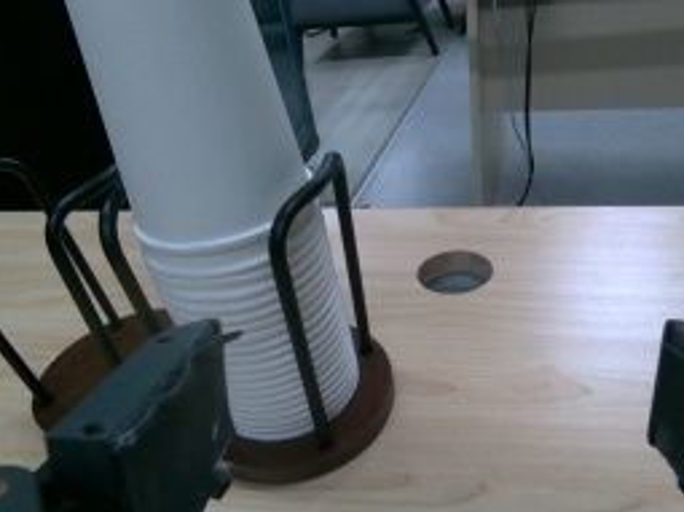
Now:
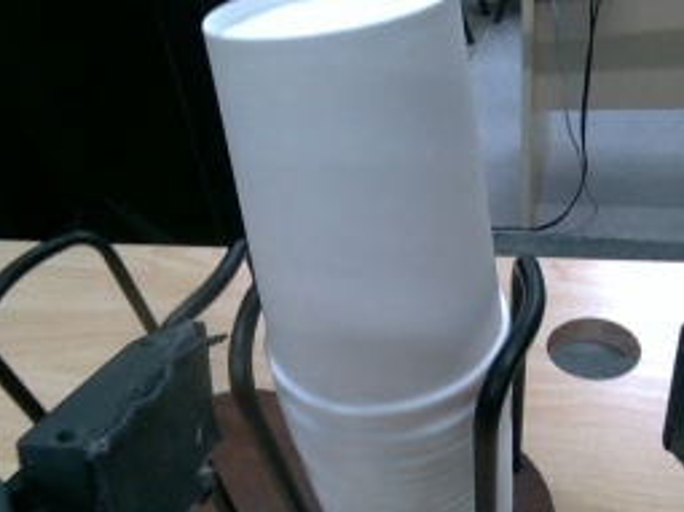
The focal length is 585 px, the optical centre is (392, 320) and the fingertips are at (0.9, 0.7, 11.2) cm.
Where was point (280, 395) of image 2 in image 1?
[142, 254]
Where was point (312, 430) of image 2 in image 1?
[164, 273]
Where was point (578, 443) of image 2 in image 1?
[427, 339]
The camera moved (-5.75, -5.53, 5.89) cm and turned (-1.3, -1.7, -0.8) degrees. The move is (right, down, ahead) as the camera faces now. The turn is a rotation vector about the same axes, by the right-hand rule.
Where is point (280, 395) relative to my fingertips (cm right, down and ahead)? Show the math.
Match in image 1: (142, 254)
Lens distortion: small
Corrected for the turn = (142, 254) rotated by (1.3, 1.7, 0.8) degrees = (163, 238)
Shift in y = 238 − 395 = -157 px
Pixels from centre = 238 − 320 = -82 px
Depth = (focal length × move down − pixels from centre × move ahead) / shift = (585 × (-5.53) − (-82) × 5.89) / (-157) = (-3235.05 − (-482.98)) / (-157) = -2752.07 / (-157) = 17.5 cm
Right of the camera = (x − centre x) × depth / focal length = (280 − 392) × 17.5 / 585 = -3.4 cm
Down from the camera = (y − centre y) × depth / focal length = (395 − 320) × 17.5 / 585 = 2.2 cm
From the fingertips = (right, down, depth) − fingertips = (-3.4, 2.2, 17.5) − (0.9, 0.7, 11.2) = (-4.3, 1.5, 6.3) cm
If I closed now, would that point be between the fingertips? no
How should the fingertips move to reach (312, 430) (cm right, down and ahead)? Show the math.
Match in image 1: (164, 273)
Lens distortion: small
Corrected for the turn = (164, 273) rotated by (1.3, 1.7, 0.8) degrees = (184, 257)
Shift in y = 257 − 430 = -173 px
Pixels from centre = 257 − 320 = -63 px
Depth = (focal length × move down − pixels from centre × move ahead) / shift = (585 × (-5.53) − (-63) × 5.89) / (-173) = (-3235.05 − (-371.07)) / (-173) = -2863.98 / (-173) = 16.6 cm
Right of the camera = (x − centre x) × depth / focal length = (312 − 392) × 16.6 / 585 = -2.3 cm
Down from the camera = (y − centre y) × depth / focal length = (430 − 320) × 16.6 / 585 = 3.1 cm
From the fingertips = (right, down, depth) − fingertips = (-2.3, 3.1, 16.6) − (0.9, 0.7, 11.2) = (-3.2, 2.4, 5.4) cm
If I closed now, would that point be between the fingertips? no
